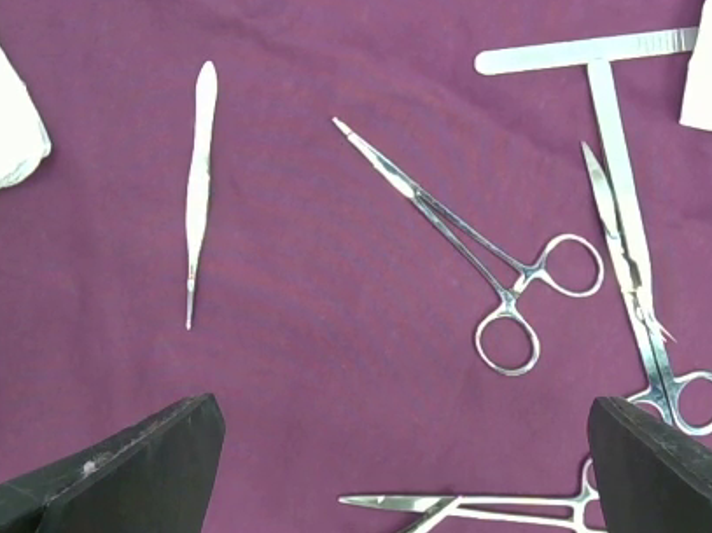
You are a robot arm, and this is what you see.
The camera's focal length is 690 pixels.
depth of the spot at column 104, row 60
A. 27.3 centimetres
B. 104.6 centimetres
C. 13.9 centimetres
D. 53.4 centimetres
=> A. 27.3 centimetres
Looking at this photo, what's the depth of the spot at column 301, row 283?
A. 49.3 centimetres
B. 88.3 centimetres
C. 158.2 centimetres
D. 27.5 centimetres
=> D. 27.5 centimetres
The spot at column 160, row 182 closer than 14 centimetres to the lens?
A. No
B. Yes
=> A. No
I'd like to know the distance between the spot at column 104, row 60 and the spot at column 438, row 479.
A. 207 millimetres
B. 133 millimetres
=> A. 207 millimetres
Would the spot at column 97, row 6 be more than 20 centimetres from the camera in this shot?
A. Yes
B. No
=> A. Yes
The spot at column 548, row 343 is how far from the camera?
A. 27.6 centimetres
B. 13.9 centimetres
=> A. 27.6 centimetres
